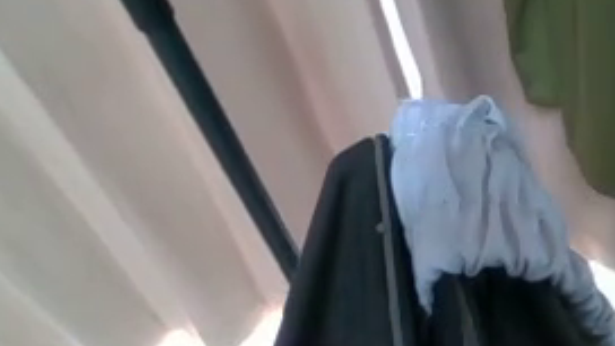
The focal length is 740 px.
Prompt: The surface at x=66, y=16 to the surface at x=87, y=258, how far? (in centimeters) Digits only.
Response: 41.7

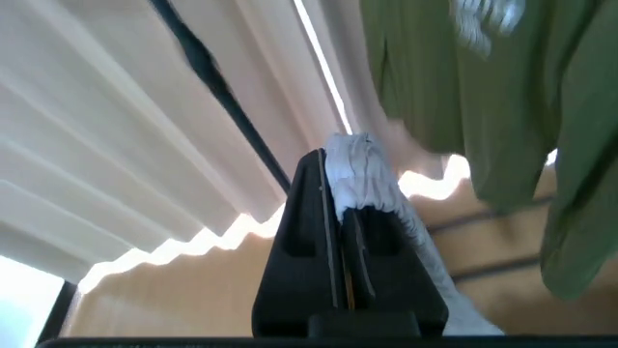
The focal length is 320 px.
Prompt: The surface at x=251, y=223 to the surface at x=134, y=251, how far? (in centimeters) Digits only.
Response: 55.4

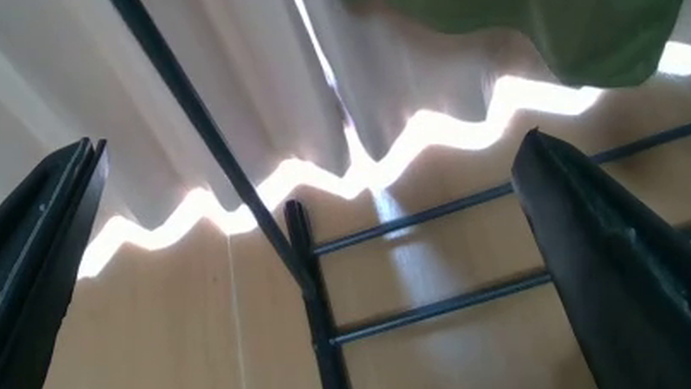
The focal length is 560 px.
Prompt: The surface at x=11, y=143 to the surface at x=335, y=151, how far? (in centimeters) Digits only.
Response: 56.5

